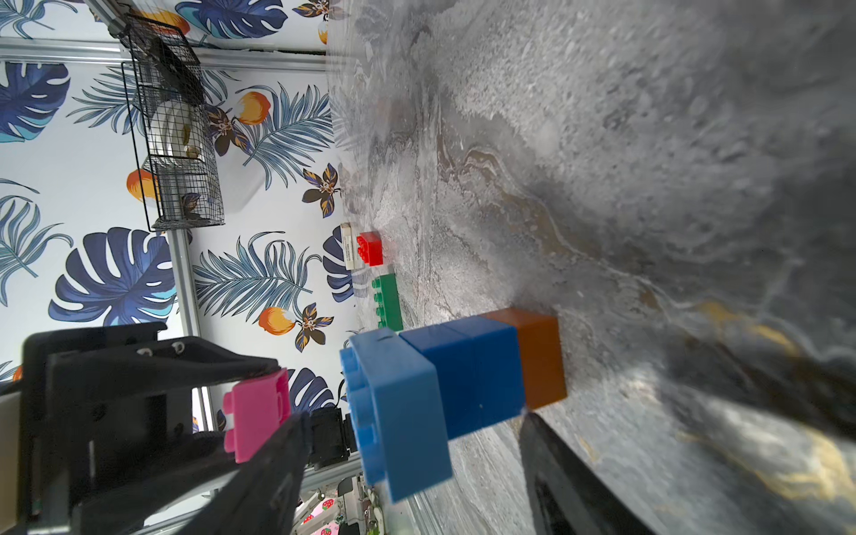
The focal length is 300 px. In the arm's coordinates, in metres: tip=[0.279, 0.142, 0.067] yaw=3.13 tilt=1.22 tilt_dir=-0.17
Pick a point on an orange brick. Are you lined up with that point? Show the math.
Orange brick: pixel (540, 357)
Spot straight below the gripper: (502, 405)
Gap right in the image ≈ -0.008 m (measured in the arm's xy plane; from this camera angle, the point appears right of the landing spot)
Gap up in the image ≈ 0.008 m
Image right, in the arm's axes = (cos(yaw), sin(yaw)) = (cos(3.13), sin(3.13)) = (-1.000, 0.012)
Image up, in the arm's axes = (-sin(yaw), cos(yaw)) = (-0.012, -1.000)
Move = gap right × image right + gap up × image up = -0.008 × (-1.000, 0.012) + 0.008 × (-0.012, -1.000) = (0.008, -0.008) m
Goal = tip + move = (0.279, 0.142) + (0.008, -0.008) = (0.287, 0.134) m
Length of the move = √(0.008² + (-0.008)²) = 0.011 m
Lined up (within 0.02 m)? 0.011 < 0.02, so yes
